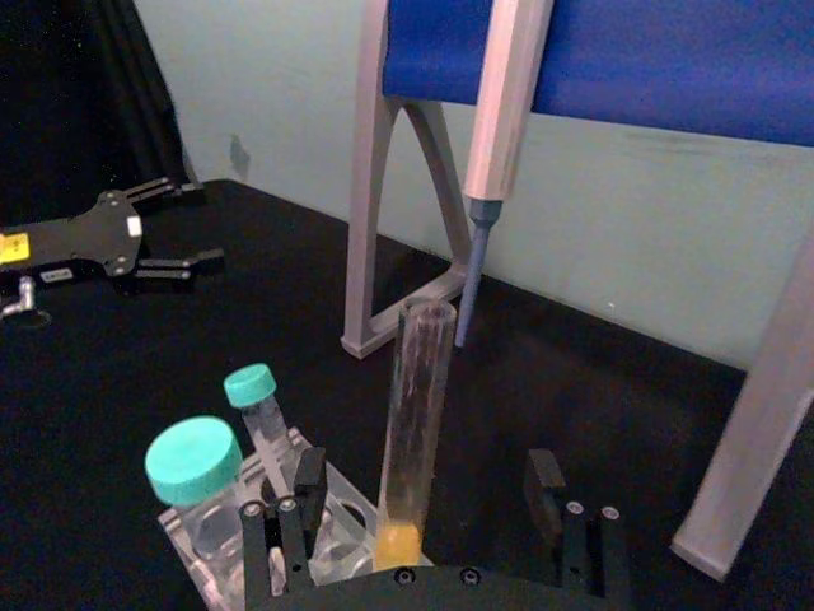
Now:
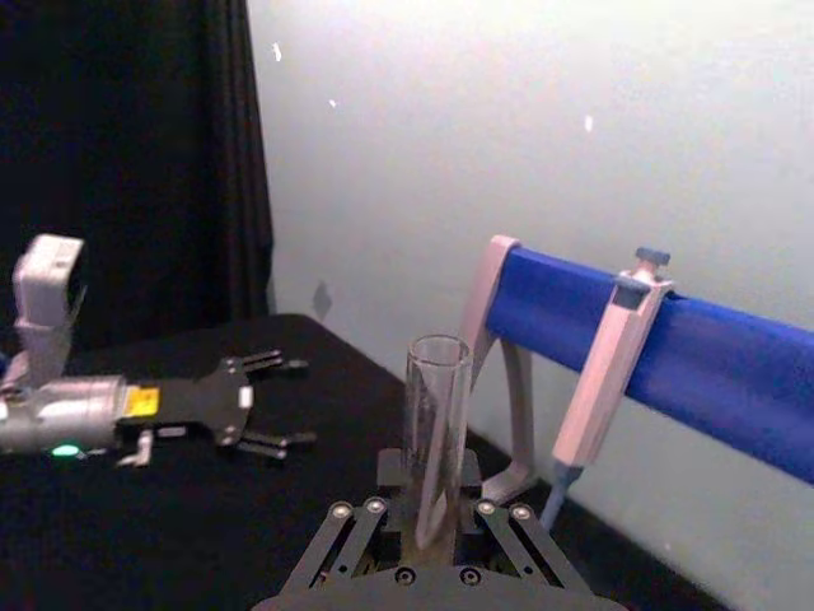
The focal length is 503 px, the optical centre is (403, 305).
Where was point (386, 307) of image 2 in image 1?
[302, 141]
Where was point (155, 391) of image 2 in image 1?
[23, 235]
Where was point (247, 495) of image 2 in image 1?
[181, 345]
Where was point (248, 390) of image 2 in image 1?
[137, 219]
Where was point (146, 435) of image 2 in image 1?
[26, 282]
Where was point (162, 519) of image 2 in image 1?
[93, 382]
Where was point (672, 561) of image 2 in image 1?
[616, 318]
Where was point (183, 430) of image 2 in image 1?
[70, 272]
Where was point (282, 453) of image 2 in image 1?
[187, 273]
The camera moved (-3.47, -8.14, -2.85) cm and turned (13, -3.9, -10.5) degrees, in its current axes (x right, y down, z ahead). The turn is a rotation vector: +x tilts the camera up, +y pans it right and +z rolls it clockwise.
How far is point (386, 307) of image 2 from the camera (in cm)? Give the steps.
In image 1: (302, 141)
Lens distortion: small
With the camera's turn undone = (302, 141) rotated by (-13, 3.9, 10.5) degrees = (361, 249)
Parallax in y = 249 - 307 = -58 px
Pixels from centre = 249 - 305 = -56 px
Depth = (focal length · move down - pixels from centre · move ahead) / parallax = (503 · (-8.14) - (-56) · (-2.85)) / (-58) = (-4094.42 - 159.6) / (-58) = -4254.02 / (-58) = 73.3 cm
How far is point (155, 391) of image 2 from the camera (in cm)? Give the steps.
In image 1: (23, 235)
Lens distortion: small
With the camera's turn undone = (23, 235) rotated by (-13, 3.9, 10.5) degrees = (88, 289)
Parallax in y = 289 - 391 = -102 px
Pixels from centre = 289 - 305 = -16 px
Depth = (focal length · move down - pixels from centre · move ahead) / parallax = (503 · (-8.14) - (-16) · (-2.85)) / (-102) = (-4094.42 - 45.6) / (-102) = -4140.02 / (-102) = 40.6 cm
